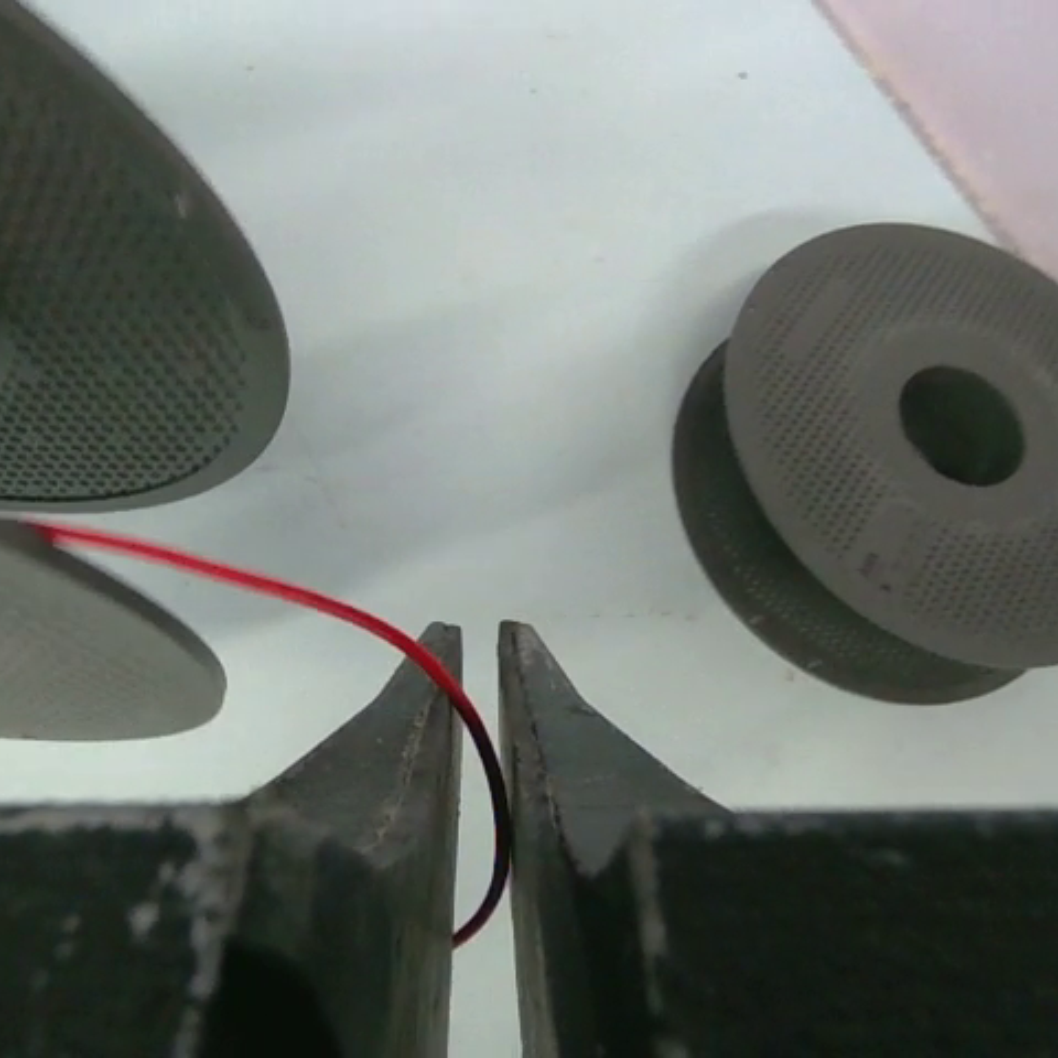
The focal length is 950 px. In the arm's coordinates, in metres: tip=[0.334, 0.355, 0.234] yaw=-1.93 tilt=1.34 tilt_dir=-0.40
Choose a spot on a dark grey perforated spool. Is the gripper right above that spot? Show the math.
Dark grey perforated spool: at (953, 439)
Going straight down, the gripper lands at: (390, 839)
Gap right in the picture ≈ 0.223 m
Gap up in the picture ≈ 0.157 m
Picture right, in the arm's axes = (cos(yaw), sin(yaw)) = (cos(-1.93), sin(-1.93)) = (-0.352, -0.936)
Picture up, in the arm's axes = (-sin(yaw), cos(yaw)) = (0.936, -0.352)
Move = gap right * picture right + gap up * picture up = 0.223 * (-0.352, -0.936) + 0.157 * (0.936, -0.352) = (0.068, -0.264) m
New position = tip + move = (0.334, 0.355) + (0.068, -0.264) = (0.402, 0.091) m
Length of the move = sqrt(0.068^2 + (-0.264)^2) = 0.273 m
Lined up (within 0.02 m)? 0.273 >= 0.02, so no
